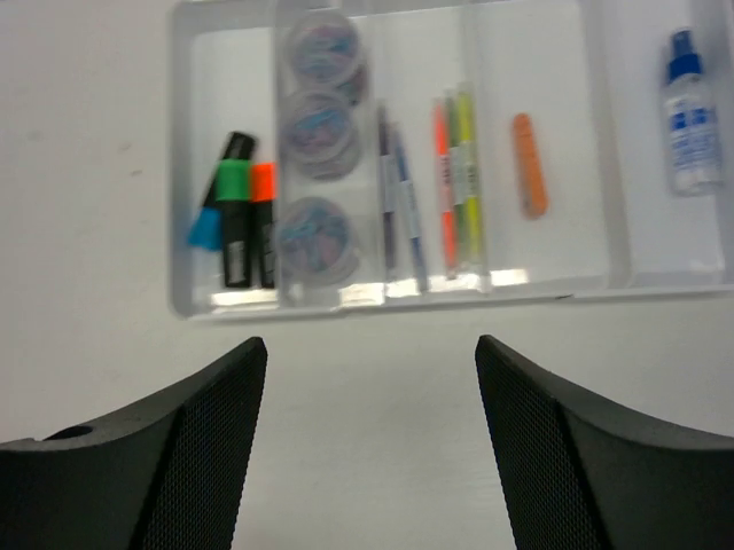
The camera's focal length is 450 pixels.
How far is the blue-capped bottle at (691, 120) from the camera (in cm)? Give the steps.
Actual span ≈ 13.1 cm
Edges: (682, 30), (699, 193)
Span in the image = √((699 - 682)² + (193 - 30)²) = 164 px
Depth = focal length · actual span / span in the image = 450 · 13.1 / 164 = 35.9 cm
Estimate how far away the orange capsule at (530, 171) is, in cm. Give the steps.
Actual span ≈ 8.7 cm
Edges: (522, 113), (537, 216)
Span in the image = √((537 - 522)² + (216 - 113)²) = 104 px
Depth = focal length · actual span / span in the image = 450 · 8.7 / 104 = 37.6 cm
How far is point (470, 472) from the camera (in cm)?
35.6
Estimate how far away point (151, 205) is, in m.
0.40
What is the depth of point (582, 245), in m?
0.36
